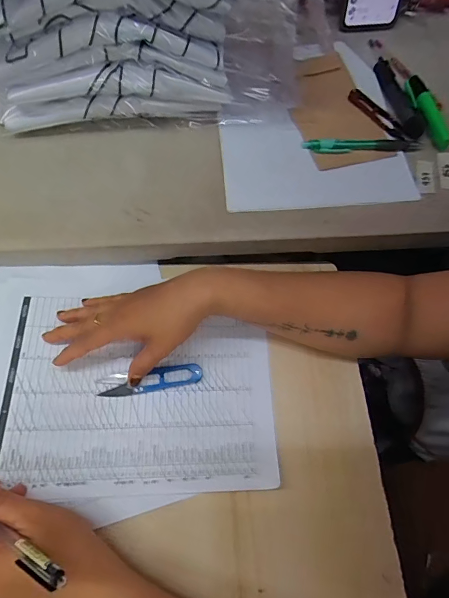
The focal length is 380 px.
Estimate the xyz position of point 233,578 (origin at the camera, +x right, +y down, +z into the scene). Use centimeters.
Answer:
(0.7, 23.6, 31.7)

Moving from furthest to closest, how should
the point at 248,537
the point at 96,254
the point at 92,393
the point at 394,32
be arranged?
the point at 394,32 > the point at 96,254 > the point at 92,393 > the point at 248,537

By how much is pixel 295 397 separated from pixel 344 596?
0.169 meters

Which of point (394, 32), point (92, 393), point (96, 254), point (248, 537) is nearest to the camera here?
point (248, 537)

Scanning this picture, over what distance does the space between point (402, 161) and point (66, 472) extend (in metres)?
0.491

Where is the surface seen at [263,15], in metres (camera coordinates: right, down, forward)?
(0.041, -0.296, 0.391)

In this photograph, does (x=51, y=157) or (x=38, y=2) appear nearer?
(x=38, y=2)

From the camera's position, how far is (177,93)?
0.435 meters

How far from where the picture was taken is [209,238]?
0.402 metres

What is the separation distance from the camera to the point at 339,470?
0.361m

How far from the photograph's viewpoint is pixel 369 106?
47.8 cm

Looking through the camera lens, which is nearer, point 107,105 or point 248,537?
point 248,537

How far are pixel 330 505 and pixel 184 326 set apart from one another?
215 millimetres

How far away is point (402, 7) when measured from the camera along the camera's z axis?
54.4cm

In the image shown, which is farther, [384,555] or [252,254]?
[252,254]

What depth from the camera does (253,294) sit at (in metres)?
0.344

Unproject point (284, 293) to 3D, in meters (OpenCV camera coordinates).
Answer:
(0.056, -0.005, 0.352)

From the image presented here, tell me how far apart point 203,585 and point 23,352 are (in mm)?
270

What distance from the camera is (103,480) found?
339mm

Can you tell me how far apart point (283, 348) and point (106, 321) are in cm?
18.5

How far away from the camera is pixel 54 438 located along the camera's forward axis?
1.150ft

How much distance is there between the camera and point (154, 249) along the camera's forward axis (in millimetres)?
408

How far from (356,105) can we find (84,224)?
37.3 centimetres
